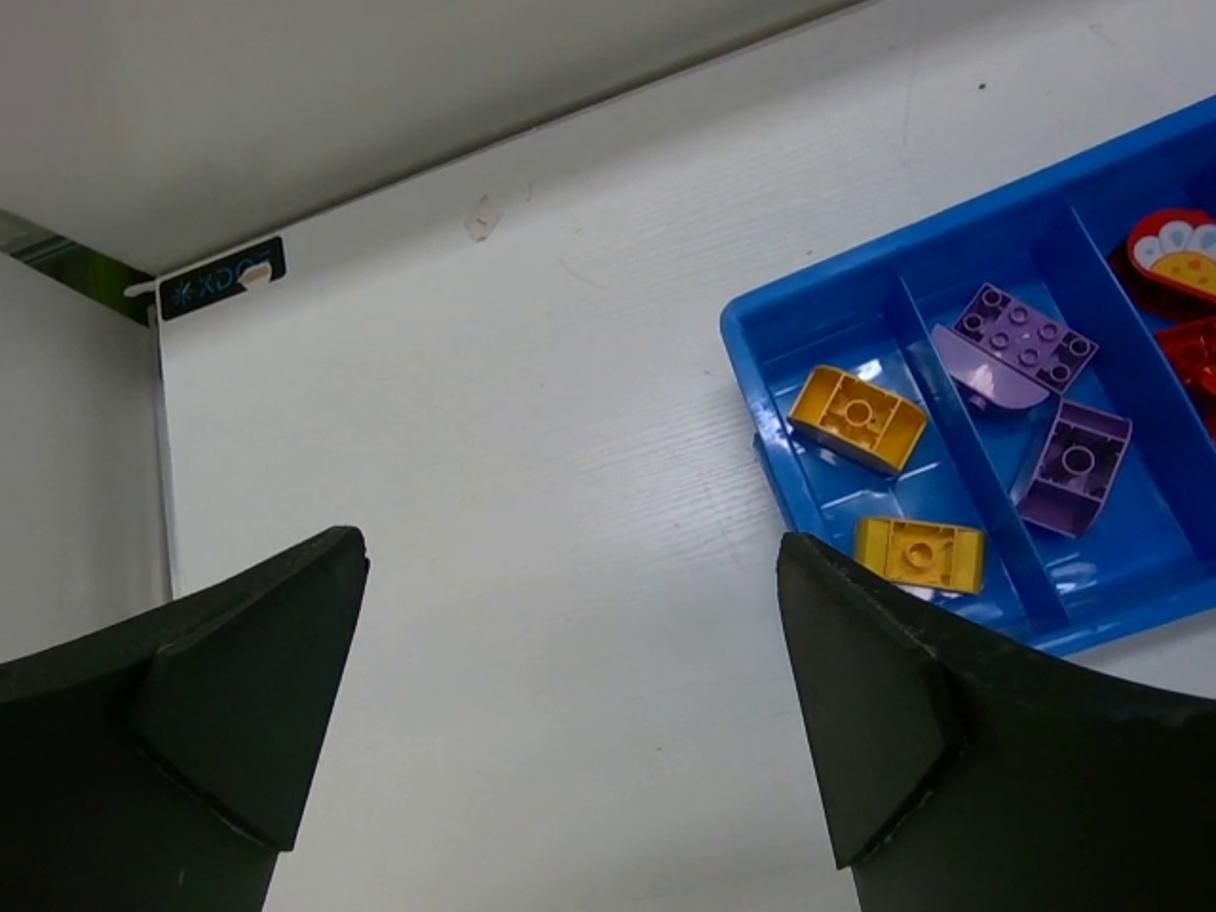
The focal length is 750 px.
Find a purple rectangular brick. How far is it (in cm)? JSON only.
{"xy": [1002, 323], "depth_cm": 38.4}
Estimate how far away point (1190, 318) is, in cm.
36.5
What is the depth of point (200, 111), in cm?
44.7
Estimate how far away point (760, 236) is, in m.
0.454
